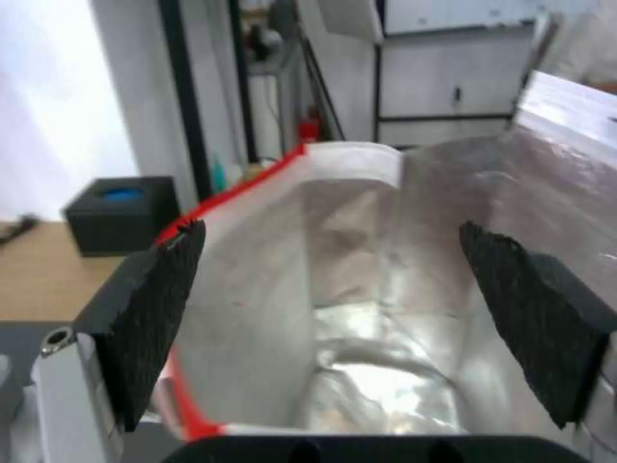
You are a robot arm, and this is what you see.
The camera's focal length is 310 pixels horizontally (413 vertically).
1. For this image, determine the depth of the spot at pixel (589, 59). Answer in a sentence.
The image puts the spot at pixel (589, 59) at a depth of 145.7 cm.
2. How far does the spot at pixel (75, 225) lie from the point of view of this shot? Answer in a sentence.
From the lens, the spot at pixel (75, 225) is about 68.6 cm away.
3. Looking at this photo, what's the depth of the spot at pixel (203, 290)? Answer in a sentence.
The spot at pixel (203, 290) sits 28.0 cm from the camera.
